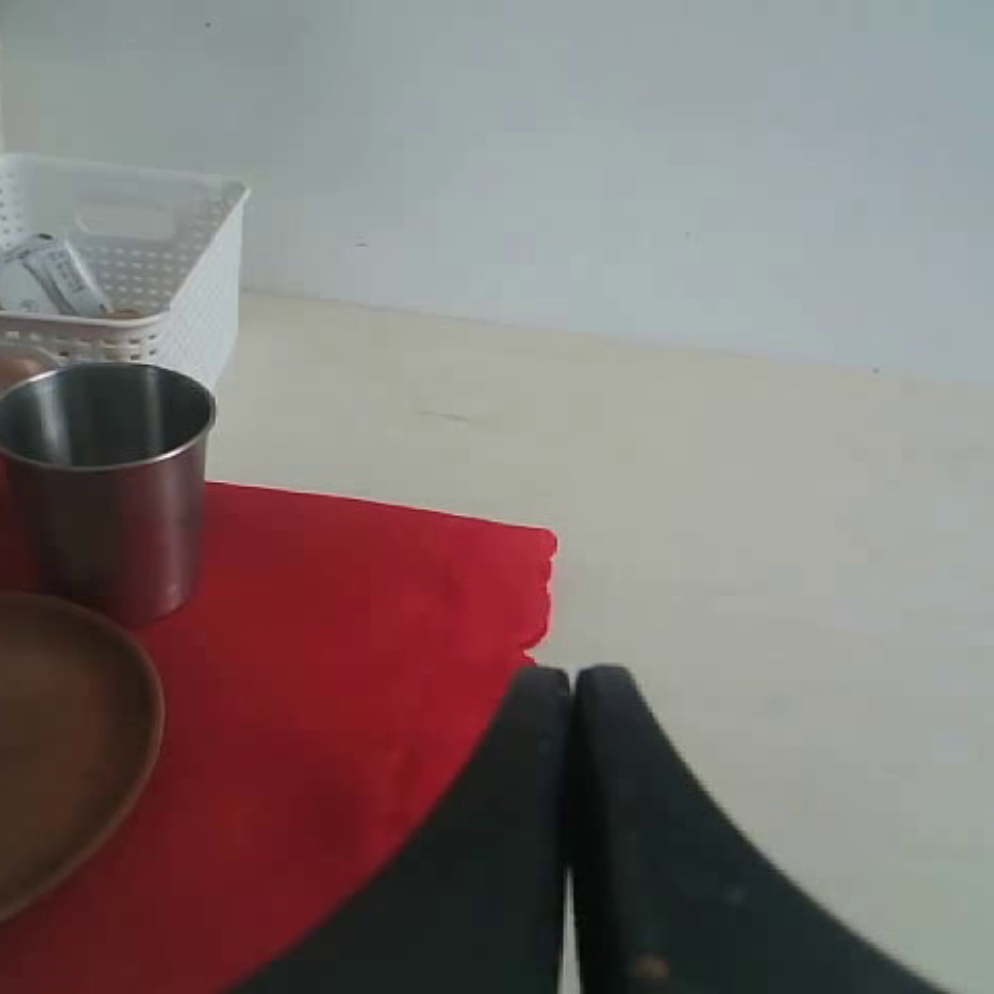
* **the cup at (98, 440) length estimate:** 9.2 cm.
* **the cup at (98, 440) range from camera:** 40.9 cm.
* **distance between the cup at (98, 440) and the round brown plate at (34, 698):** 10.8 cm.
